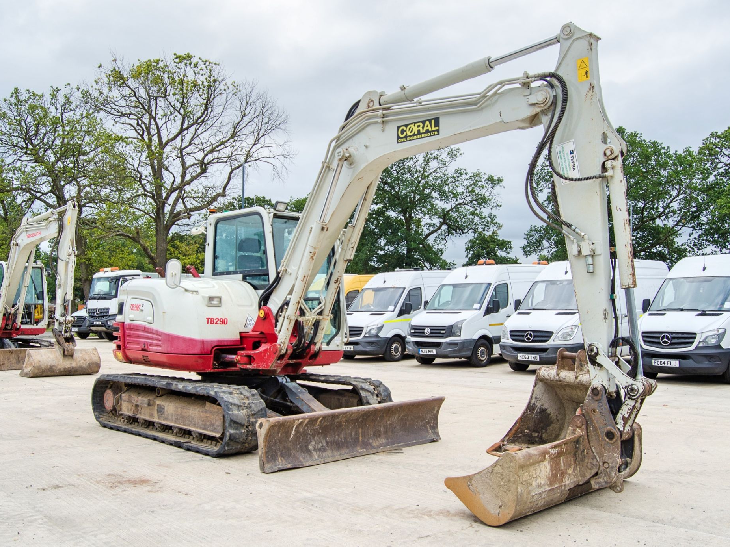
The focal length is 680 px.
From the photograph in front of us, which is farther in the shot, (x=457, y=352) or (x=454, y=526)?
(x=457, y=352)

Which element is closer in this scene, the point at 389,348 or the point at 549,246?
the point at 389,348

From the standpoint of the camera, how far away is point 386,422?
7419 mm

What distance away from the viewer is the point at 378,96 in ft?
23.7

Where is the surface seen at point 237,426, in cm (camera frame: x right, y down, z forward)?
(-130, 156, 690)

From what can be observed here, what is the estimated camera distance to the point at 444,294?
59.4 ft

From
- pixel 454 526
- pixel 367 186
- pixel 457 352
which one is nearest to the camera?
pixel 454 526

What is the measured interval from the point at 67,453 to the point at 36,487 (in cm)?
141

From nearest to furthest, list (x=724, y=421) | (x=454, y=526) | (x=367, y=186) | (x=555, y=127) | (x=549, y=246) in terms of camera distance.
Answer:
1. (x=454, y=526)
2. (x=555, y=127)
3. (x=367, y=186)
4. (x=724, y=421)
5. (x=549, y=246)

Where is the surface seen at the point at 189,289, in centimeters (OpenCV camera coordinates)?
(-203, 19, 784)

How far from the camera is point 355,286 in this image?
23.8 metres

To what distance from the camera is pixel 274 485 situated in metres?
5.99

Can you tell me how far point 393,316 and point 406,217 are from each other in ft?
78.2

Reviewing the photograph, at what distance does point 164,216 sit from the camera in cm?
3347

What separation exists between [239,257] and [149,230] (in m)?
27.7

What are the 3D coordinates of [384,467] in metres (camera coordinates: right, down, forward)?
(0.19, 1.89, 6.59)

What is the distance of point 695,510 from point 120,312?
713 cm

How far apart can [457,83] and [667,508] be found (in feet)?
13.5

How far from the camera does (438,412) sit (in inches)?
310

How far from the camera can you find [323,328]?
7999 millimetres

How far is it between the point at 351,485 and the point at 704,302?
33.7 feet

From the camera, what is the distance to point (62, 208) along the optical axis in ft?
48.2

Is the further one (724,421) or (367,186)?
(724,421)
